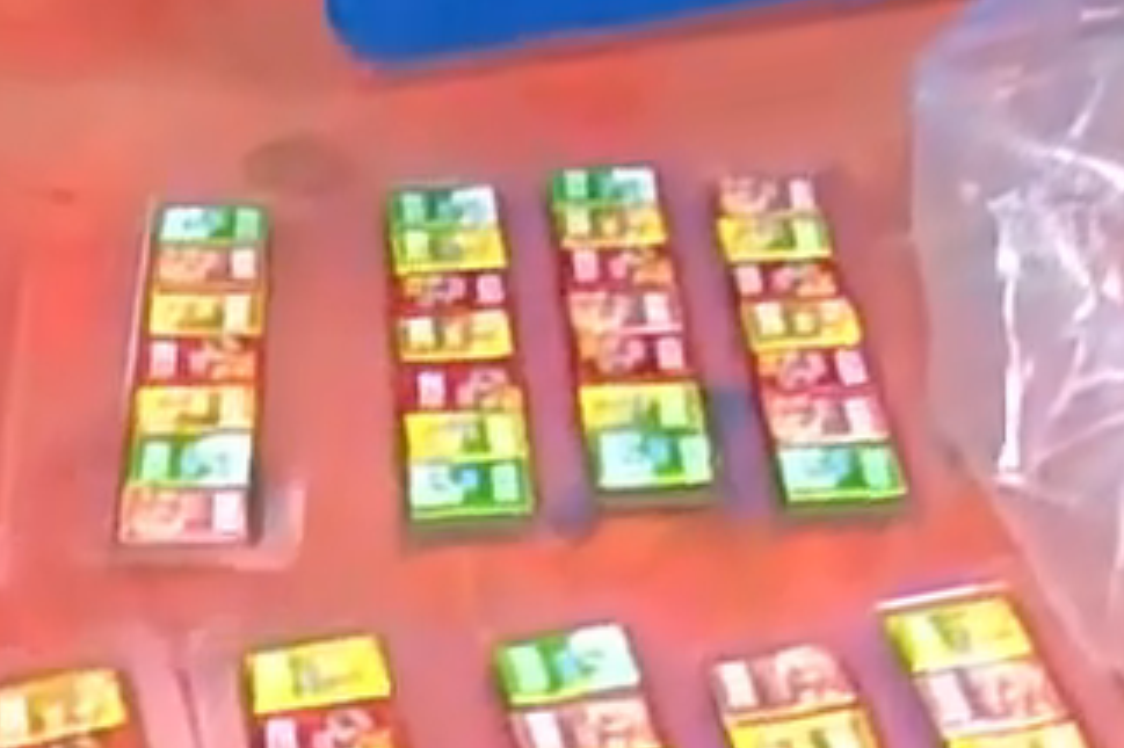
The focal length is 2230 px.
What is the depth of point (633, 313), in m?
0.495
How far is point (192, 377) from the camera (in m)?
0.482
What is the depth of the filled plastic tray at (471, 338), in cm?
49.2
